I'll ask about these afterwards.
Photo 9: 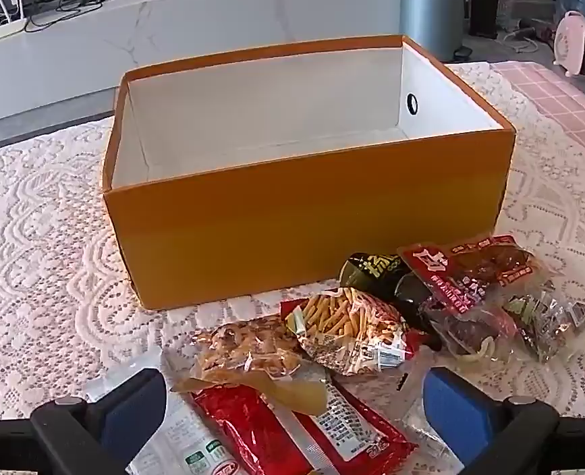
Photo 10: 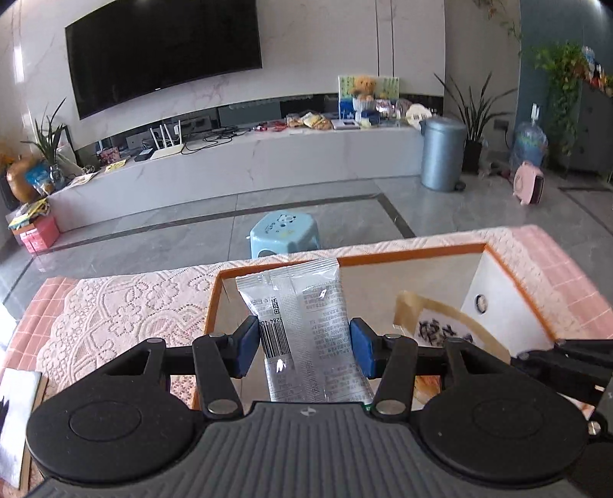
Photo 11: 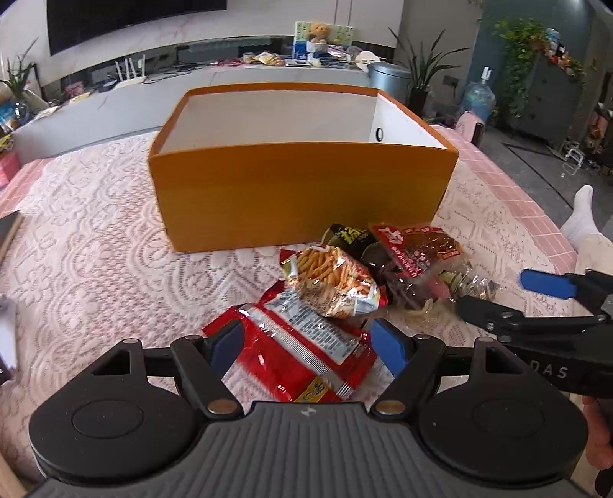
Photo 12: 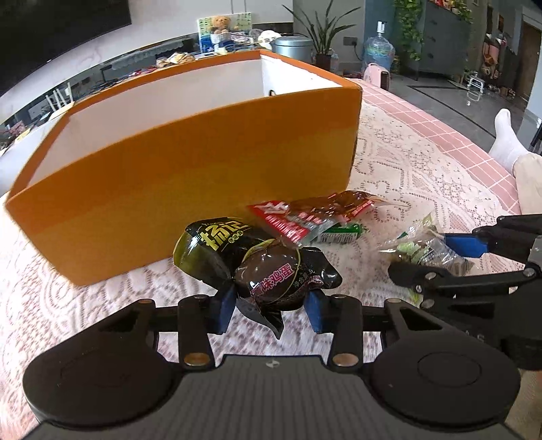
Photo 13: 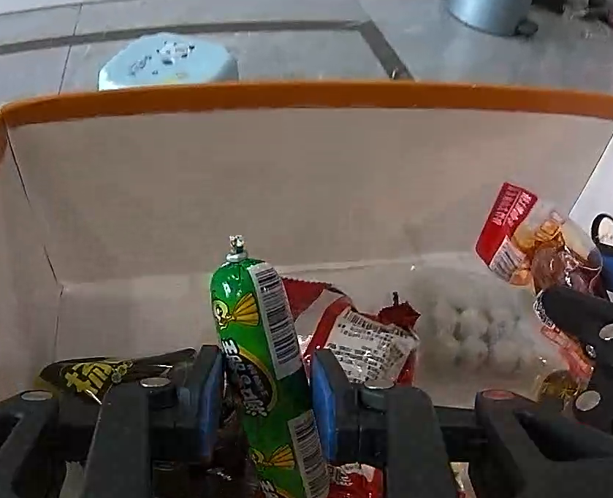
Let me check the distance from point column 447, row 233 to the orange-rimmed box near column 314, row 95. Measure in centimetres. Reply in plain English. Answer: Straight line: 11.7 cm.
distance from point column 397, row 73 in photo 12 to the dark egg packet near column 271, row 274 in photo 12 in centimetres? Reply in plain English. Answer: ~285.4 cm
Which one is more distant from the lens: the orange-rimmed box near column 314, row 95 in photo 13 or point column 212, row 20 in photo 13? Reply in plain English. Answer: I'd go with point column 212, row 20 in photo 13.
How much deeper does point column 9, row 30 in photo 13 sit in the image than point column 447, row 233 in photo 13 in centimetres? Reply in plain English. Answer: About 91.7 cm further away.
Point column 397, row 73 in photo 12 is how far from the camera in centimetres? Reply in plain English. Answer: It's roughly 206.6 cm from the lens.
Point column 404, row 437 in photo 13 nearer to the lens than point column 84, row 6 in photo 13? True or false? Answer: True.
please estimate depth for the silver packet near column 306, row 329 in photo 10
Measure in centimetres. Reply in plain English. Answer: Estimated at 13.4 cm.
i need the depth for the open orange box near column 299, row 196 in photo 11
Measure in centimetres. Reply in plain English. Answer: It's 25.3 cm away.
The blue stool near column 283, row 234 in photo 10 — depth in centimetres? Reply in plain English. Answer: Around 96.4 cm.
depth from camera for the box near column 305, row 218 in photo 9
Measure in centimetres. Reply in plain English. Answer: Somewhere near 34.6 cm.
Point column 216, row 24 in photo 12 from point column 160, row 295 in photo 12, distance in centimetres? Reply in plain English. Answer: The distance is about 180.9 cm.
